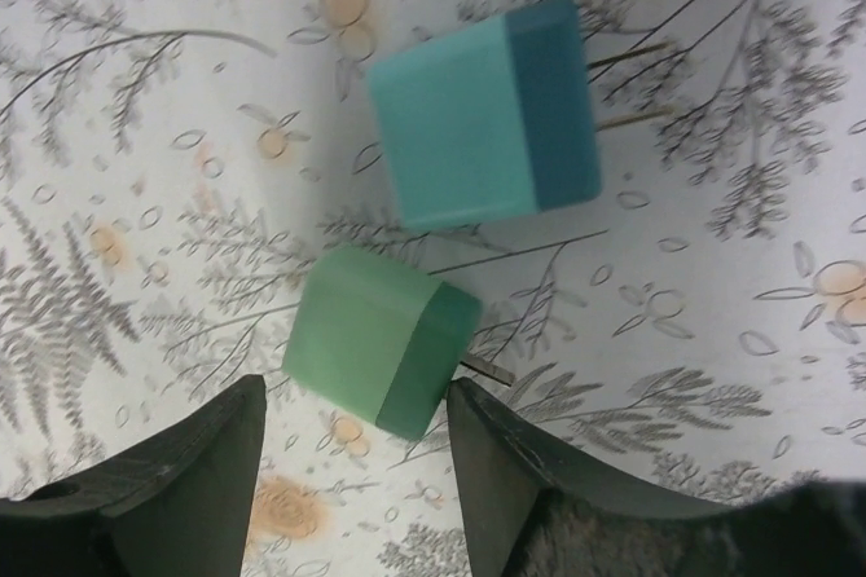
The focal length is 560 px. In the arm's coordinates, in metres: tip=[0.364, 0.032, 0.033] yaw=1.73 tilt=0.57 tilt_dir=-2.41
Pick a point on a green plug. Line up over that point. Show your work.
Green plug: at (381, 339)
Where the gripper would land: (360, 378)
Gap right in the picture ~ 0.005 m
Gap up in the picture ~ 0.011 m
Picture right, in the arm's axes = (cos(yaw), sin(yaw)) = (cos(1.73), sin(1.73)) = (-0.159, 0.987)
Picture up, in the arm's axes = (-sin(yaw), cos(yaw)) = (-0.987, -0.159)
Move = gap right * picture right + gap up * picture up = 0.005 * (-0.159, 0.987) + 0.011 * (-0.987, -0.159) = (-0.012, 0.003) m
Target = tip + move = (0.364, 0.032) + (-0.012, 0.003) = (0.352, 0.035) m
Distance to move = sqrt((-0.012)**2 + 0.003**2) = 0.012 m
Lined up before moving (within 0.02 m)? 0.012 < 0.02, so yes
